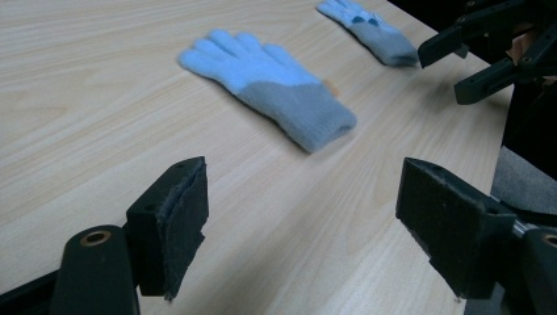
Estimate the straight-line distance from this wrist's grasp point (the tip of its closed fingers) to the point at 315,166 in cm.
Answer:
7.6

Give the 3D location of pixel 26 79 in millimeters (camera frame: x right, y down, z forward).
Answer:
(-144, -45, 162)

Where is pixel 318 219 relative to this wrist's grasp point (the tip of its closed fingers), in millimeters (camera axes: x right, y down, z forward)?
(13, 28, 50)

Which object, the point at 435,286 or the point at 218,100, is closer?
the point at 435,286

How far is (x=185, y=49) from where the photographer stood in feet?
0.724

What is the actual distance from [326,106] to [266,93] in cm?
4.4

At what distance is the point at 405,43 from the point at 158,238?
33.4cm

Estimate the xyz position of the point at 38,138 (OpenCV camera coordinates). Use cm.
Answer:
(-12.2, -1.0, 14.3)

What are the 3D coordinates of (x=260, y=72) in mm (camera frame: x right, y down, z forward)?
(-13, -63, 212)

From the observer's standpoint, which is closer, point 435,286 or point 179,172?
point 179,172

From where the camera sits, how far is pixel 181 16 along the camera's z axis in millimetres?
246

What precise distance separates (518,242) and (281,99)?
0.150m

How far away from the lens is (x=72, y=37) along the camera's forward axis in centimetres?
19.2

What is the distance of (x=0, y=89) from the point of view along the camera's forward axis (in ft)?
0.504

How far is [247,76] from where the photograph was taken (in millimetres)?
204

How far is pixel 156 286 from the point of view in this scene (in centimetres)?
6.7

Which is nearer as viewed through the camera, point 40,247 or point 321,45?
point 40,247

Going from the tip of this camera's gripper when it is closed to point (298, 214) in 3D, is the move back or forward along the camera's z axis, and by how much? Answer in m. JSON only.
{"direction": "forward", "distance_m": 0.048}

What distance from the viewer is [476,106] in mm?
309

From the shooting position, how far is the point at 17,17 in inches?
7.41

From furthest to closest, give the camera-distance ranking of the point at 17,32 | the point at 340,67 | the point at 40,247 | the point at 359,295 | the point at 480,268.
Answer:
the point at 340,67 > the point at 17,32 > the point at 359,295 > the point at 40,247 > the point at 480,268

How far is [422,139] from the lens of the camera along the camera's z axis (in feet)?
0.793

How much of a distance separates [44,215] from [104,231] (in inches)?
3.41

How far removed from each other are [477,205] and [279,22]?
27.2 cm

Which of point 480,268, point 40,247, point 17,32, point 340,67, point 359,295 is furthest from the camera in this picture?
point 340,67

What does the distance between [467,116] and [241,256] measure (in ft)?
0.900

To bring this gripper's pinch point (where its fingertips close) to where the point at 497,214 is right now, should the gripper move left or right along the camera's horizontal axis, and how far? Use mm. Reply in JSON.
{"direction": "right", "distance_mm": 41}
